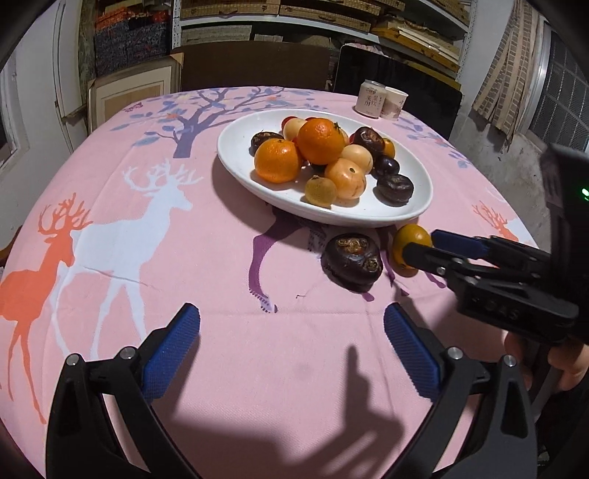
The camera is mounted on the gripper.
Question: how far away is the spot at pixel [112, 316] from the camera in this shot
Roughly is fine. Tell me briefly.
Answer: The camera sees the spot at pixel [112, 316] at a depth of 12cm.

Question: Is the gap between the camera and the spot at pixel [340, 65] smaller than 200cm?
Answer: yep

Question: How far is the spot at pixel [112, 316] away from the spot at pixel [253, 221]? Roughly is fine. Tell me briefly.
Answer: The spot at pixel [112, 316] and the spot at pixel [253, 221] are 14cm apart.

